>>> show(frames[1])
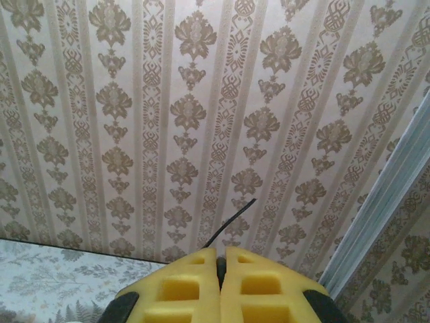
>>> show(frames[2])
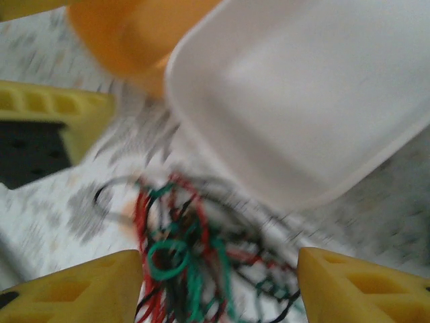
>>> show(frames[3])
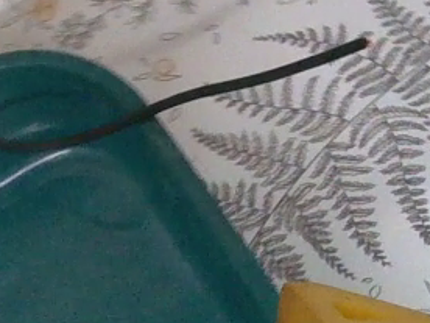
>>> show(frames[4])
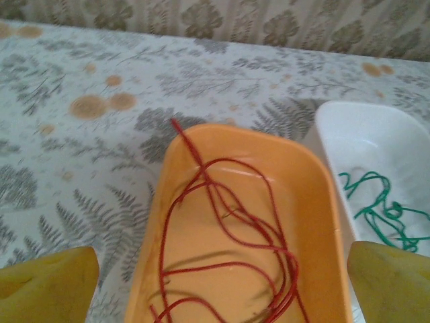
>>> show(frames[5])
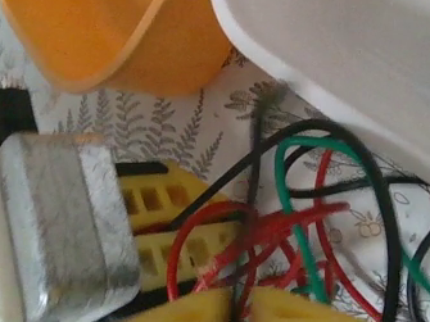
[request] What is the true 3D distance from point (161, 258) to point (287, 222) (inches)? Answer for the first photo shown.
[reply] 14 inches
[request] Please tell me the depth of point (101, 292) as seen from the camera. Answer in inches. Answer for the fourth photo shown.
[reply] 9 inches
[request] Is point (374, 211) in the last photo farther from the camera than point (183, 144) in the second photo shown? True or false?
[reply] False
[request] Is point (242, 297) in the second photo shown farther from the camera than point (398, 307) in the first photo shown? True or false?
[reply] False
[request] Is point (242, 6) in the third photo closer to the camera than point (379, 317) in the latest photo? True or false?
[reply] False
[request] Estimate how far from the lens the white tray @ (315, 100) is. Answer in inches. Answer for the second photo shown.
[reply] 9 inches
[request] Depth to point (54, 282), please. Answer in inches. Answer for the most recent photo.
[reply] 4 inches
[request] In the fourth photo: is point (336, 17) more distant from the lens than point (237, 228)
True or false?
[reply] True
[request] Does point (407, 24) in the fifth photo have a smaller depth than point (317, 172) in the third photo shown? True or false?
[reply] True
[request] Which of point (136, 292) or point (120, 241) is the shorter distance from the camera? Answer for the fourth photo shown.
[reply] Point (136, 292)
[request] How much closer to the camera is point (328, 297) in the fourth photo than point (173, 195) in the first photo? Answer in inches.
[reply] 15 inches
